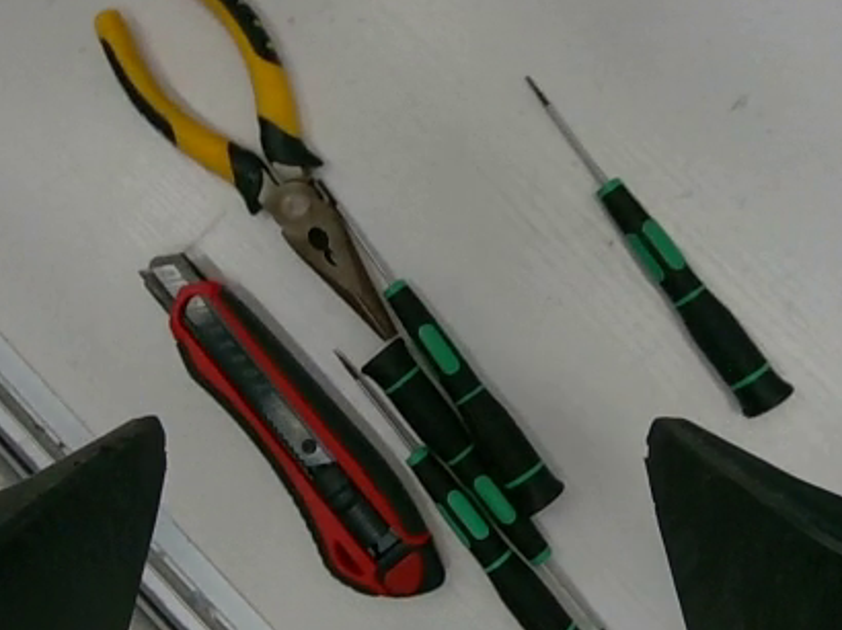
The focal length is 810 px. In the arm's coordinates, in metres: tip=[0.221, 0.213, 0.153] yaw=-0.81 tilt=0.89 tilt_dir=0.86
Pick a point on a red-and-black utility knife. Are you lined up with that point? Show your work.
Red-and-black utility knife: pixel (290, 429)
Spot straight below the gripper: (454, 393)
Offset right in the picture ~ -0.060 m
Offset up in the picture ~ -0.013 m
Picture right, in the arm's axes = (cos(yaw), sin(yaw)) = (cos(-0.81), sin(-0.81)) = (0.689, -0.724)
Picture up, in the arm's axes = (-sin(yaw), cos(yaw)) = (0.724, 0.689)
Move = offset right * picture right + offset up * picture up = -0.060 * (0.689, -0.724) + (-0.013) * (0.724, 0.689) = (-0.051, 0.034) m
New position = tip + move = (0.221, 0.213) + (-0.051, 0.034) = (0.170, 0.247) m
Length of the move = sqrt((-0.051)**2 + 0.034**2) = 0.061 m
Lined up (within 0.02 m)? 0.061 >= 0.02, so no
